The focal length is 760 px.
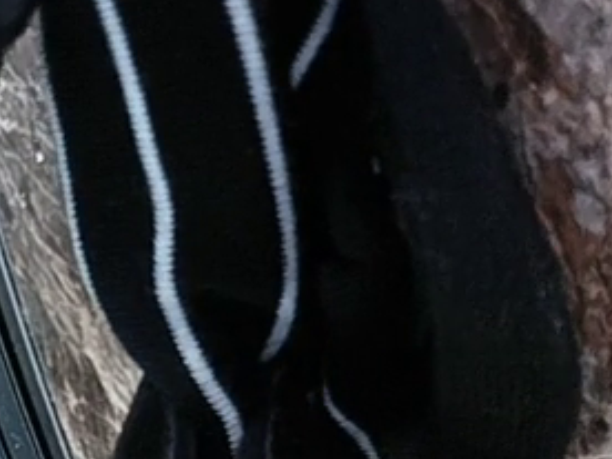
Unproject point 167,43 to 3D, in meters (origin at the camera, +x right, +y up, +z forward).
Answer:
(-0.012, 0.017, 0.066)

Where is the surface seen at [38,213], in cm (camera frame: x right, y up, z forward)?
(-4.8, 0.2, 13.1)

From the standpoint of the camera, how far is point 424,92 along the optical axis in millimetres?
64

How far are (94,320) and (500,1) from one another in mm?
93

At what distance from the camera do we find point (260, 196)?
70mm

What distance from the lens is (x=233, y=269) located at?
0.236 feet

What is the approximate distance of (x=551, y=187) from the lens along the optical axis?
0.212 feet

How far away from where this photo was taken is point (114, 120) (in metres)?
0.07

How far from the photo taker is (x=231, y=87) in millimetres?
68

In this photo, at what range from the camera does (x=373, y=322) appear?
73 millimetres

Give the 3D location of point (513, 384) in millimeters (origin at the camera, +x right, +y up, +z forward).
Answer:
(18, -14, 65)

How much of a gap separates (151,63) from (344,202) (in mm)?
22

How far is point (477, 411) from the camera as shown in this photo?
6.7 centimetres

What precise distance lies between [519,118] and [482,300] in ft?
0.05

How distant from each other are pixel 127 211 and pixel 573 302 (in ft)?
0.14

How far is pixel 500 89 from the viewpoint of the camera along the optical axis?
64 millimetres
